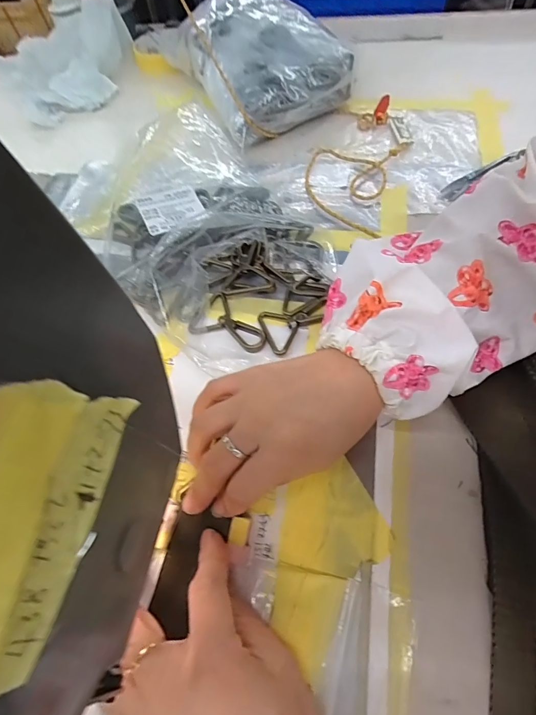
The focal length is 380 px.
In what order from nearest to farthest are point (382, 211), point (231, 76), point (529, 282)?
point (529, 282) → point (382, 211) → point (231, 76)

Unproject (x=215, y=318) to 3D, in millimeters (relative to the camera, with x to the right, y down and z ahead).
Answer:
(-40, -31, 313)

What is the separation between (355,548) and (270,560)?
50mm

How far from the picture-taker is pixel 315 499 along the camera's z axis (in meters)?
0.23

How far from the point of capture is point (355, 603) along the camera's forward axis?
0.669ft

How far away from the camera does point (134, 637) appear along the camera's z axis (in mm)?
171

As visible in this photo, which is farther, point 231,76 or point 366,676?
point 231,76

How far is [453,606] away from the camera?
0.20m

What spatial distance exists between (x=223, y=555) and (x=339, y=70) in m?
0.48

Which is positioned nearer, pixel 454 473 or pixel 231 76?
pixel 454 473

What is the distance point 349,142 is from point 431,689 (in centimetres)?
48.1

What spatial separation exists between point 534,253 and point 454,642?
0.753 feet

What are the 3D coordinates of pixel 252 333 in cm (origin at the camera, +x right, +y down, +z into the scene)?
(-1.1, -1.8, 30.5)

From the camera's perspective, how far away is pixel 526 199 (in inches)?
9.00

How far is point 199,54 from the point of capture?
45.5 centimetres

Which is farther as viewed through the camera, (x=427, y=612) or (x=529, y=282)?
(x=529, y=282)

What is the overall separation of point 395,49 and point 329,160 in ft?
1.06

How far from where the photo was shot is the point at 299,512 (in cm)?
23.3

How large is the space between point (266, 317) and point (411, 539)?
0.19 m

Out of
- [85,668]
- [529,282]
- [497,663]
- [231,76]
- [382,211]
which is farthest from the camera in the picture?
[231,76]

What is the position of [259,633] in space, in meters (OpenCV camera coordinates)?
(-0.003, 0.137, 0.188)

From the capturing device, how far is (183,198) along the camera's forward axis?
13.23 inches

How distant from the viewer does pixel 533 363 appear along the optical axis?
0.783ft
